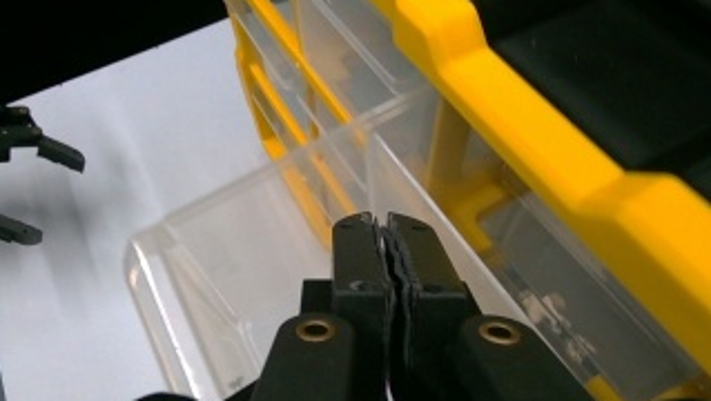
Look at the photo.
Question: Which is closer: pixel (426, 335), pixel (429, 161)?
Options: pixel (426, 335) | pixel (429, 161)
Answer: pixel (426, 335)

Question: Which is closer: pixel (103, 45), pixel (76, 393)?
Options: pixel (76, 393) | pixel (103, 45)
Answer: pixel (76, 393)

Question: Which is closer: pixel (458, 194), pixel (689, 99)?
Options: pixel (689, 99) | pixel (458, 194)
Answer: pixel (689, 99)

Question: From where this photo was taken, how far away is pixel (3, 364)?
Options: 398 mm | 144 mm | 202 mm | 283 mm
Answer: 398 mm

